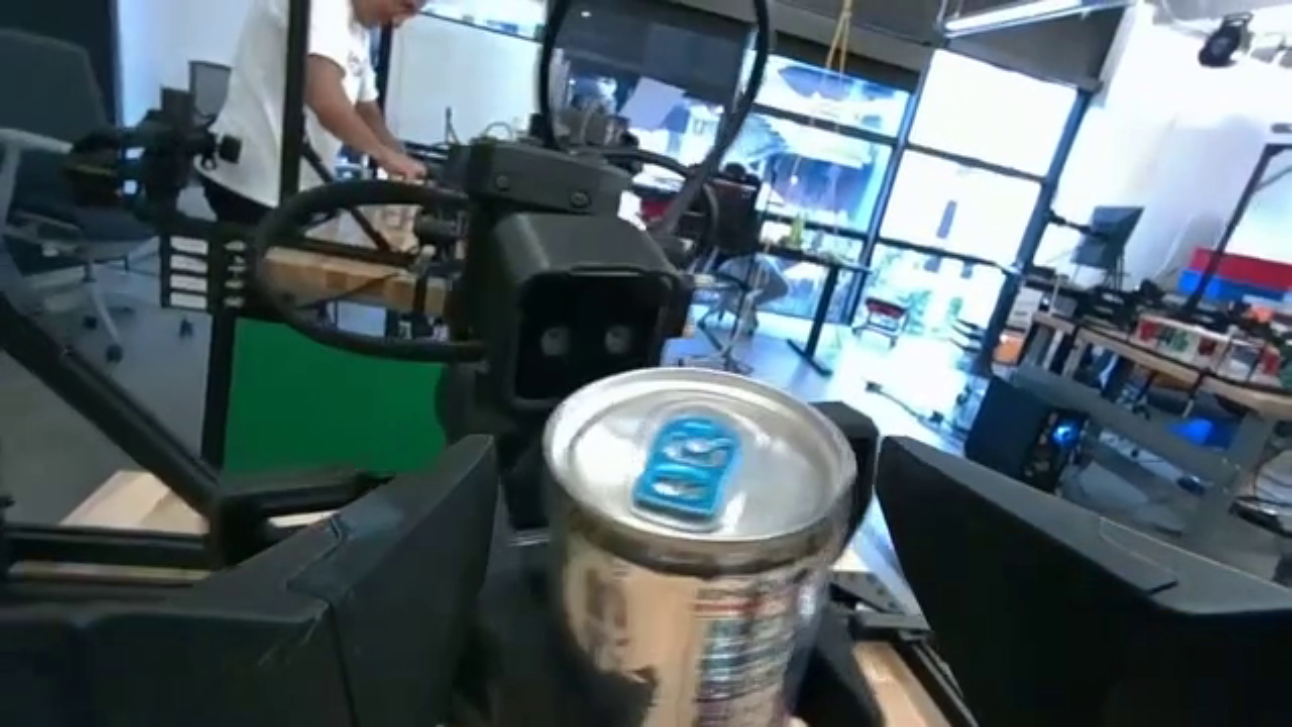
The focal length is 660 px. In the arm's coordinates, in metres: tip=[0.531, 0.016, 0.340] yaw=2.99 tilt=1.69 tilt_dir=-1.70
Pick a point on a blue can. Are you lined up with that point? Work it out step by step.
Blue can: pixel (697, 475)
Spot straight below the gripper: (705, 467)
Offset right in the image ≈ -0.002 m
Offset up in the image ≈ -0.002 m
Image right, in the arm's axes = (cos(yaw), sin(yaw)) = (cos(2.99), sin(2.99)) = (-0.989, 0.151)
Image up, in the arm's axes = (-sin(yaw), cos(yaw)) = (-0.151, -0.989)
Move = offset right × image right + offset up × image up = -0.002 × (-0.989, 0.151) + (-0.002) × (-0.151, -0.989) = (0.002, 0.002) m
New position = tip + move = (0.531, 0.016) + (0.002, 0.002) = (0.533, 0.018) m
Distance to move = √(0.002² + 0.002²) = 0.003 m
Lined up (within 0.02 m)? 0.003 < 0.02, so yes
